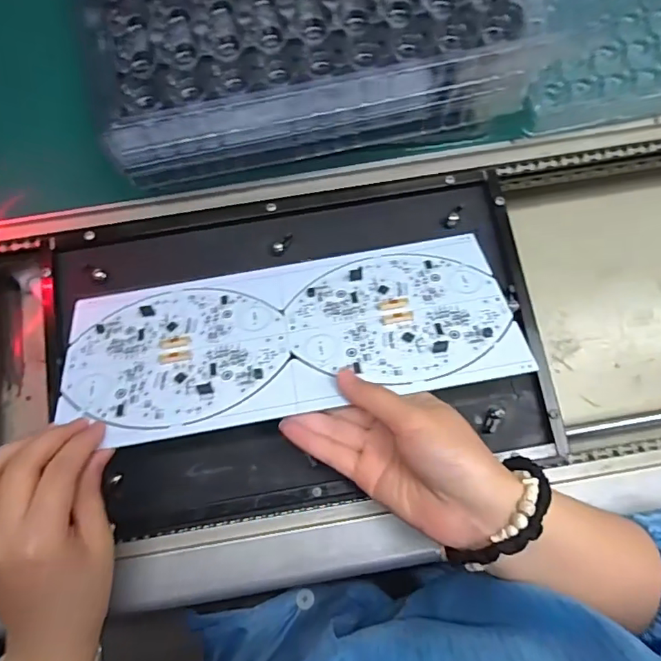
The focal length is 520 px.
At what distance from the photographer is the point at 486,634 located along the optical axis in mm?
265

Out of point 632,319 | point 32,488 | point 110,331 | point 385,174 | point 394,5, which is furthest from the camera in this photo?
point 632,319

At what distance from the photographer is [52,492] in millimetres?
284

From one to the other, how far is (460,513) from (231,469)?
0.577 ft

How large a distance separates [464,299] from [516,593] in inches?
7.56

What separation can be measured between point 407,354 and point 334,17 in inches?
8.62

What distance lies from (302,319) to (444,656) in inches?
8.75

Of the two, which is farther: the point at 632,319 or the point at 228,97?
the point at 632,319

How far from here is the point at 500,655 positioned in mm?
245

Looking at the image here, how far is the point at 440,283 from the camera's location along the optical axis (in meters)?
0.389

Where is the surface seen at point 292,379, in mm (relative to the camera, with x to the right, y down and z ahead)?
(-26, 33, 347)

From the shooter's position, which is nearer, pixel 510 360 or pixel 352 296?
pixel 510 360

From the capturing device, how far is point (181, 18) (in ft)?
1.056

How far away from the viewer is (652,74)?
408mm

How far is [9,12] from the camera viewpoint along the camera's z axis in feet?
1.501

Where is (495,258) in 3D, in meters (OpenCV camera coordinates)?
(0.129, -0.056, 0.405)

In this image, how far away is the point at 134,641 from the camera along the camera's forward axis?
1015 mm

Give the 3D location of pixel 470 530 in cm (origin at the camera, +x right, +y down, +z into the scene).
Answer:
(7.7, 10.9, 28.3)

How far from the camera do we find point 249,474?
15.15 inches

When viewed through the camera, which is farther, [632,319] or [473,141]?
[632,319]

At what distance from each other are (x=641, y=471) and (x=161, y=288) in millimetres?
381

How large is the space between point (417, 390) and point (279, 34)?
0.238 m

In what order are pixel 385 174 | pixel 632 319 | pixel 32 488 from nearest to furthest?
pixel 32 488
pixel 385 174
pixel 632 319
